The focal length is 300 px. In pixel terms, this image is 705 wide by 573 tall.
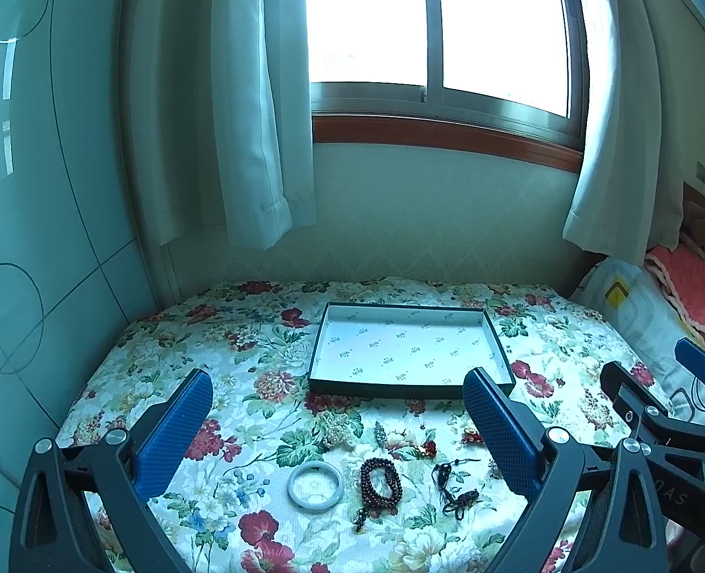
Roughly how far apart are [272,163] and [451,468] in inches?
23.94

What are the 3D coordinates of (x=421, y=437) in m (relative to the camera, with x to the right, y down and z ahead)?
(0.101, 0.214, 0.386)

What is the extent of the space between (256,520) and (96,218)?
70.9cm

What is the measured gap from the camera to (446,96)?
718mm

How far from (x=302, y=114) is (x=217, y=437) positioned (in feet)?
2.06

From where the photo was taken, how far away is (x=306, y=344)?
1.842ft

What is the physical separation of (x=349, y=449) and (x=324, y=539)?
0.447 ft

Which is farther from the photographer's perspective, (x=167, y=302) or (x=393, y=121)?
(x=167, y=302)

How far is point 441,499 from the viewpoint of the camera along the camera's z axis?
0.983ft

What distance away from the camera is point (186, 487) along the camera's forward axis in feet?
0.95

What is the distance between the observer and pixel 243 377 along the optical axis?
47.8cm

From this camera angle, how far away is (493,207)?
772 mm

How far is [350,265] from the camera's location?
0.84 metres

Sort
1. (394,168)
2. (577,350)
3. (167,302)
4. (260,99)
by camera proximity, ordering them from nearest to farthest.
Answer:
(260,99), (577,350), (394,168), (167,302)

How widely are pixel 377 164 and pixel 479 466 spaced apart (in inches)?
26.65

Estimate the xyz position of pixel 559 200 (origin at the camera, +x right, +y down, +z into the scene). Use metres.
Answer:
(0.644, -0.266, 0.755)

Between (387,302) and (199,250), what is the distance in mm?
553

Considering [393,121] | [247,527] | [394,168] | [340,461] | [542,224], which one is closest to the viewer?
[247,527]

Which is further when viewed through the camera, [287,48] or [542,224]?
[542,224]

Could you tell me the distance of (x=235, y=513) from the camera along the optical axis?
0.27 m

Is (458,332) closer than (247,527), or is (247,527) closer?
(247,527)

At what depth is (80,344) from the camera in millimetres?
464

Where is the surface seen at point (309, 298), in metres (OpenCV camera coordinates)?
(-0.105, 0.028, 0.732)
